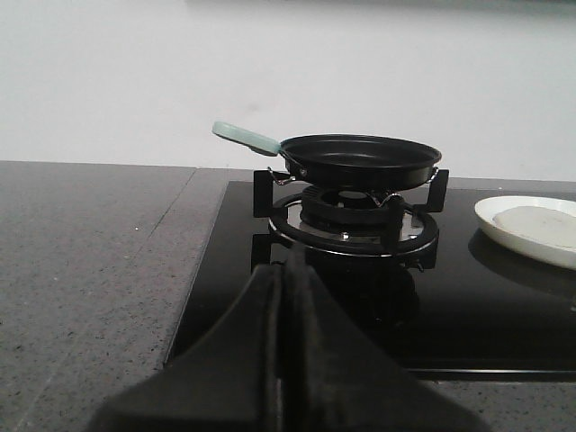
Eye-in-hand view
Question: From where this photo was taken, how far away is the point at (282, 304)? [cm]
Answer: About 10.7 centimetres

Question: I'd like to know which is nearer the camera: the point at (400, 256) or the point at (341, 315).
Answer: The point at (341, 315)

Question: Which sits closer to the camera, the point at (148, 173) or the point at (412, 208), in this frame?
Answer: The point at (412, 208)

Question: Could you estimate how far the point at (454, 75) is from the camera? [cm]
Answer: About 69.9 centimetres

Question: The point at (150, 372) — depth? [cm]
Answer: About 25.4 centimetres

